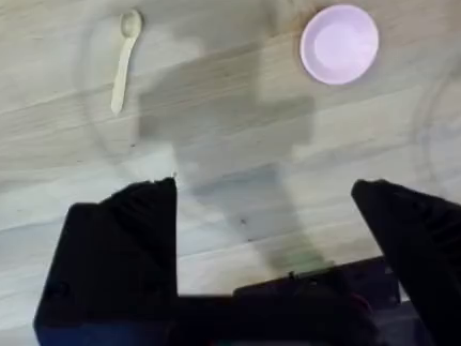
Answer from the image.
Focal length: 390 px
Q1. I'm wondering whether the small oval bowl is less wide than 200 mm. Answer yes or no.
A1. Yes.

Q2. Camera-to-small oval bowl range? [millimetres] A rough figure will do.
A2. 412 mm.

